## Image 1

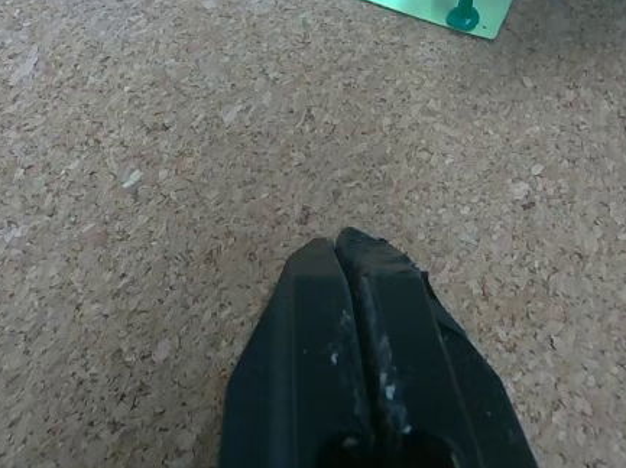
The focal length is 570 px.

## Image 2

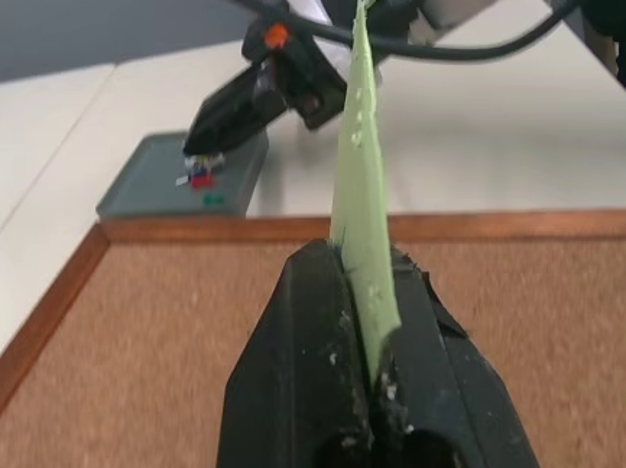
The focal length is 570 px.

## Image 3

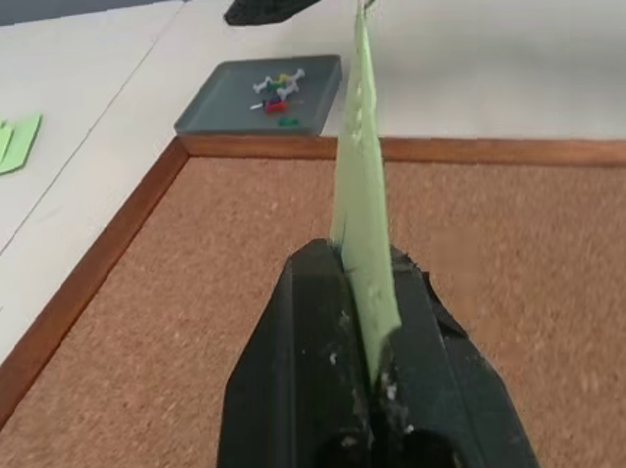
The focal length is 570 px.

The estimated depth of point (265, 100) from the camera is 0.372 m.
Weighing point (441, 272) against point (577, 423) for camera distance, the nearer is point (577, 423).
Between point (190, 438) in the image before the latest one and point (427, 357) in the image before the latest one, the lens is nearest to point (427, 357) in the image before the latest one.
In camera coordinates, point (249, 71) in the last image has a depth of 0.415 m.
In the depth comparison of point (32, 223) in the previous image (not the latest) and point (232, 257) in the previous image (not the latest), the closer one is point (232, 257) in the previous image (not the latest).
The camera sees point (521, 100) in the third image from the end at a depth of 0.127 m.
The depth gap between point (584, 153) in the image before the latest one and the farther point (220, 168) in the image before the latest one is 0.051 m.
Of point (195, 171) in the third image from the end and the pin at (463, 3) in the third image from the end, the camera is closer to point (195, 171) in the third image from the end.
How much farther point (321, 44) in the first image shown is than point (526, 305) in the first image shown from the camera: 0.029 m.
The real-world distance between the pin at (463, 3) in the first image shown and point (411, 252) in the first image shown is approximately 0.067 m.
